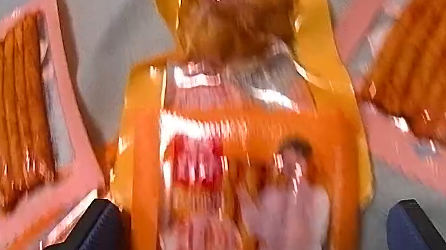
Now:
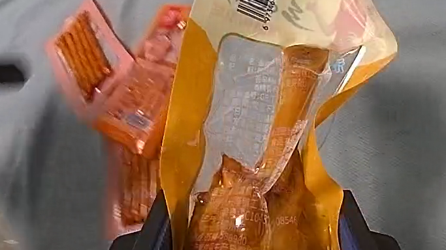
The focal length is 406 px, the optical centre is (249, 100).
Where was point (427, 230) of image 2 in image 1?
out of view
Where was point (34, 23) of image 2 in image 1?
out of view
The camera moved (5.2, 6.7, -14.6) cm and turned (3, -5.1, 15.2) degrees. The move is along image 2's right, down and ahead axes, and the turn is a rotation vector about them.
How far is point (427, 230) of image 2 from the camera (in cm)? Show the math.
In image 1: out of view, so can't triangulate
Estimated depth ≈ 16.8 cm
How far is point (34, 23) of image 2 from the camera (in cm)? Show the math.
In image 1: out of view, so can't triangulate
Estimated depth ≈ 34.3 cm
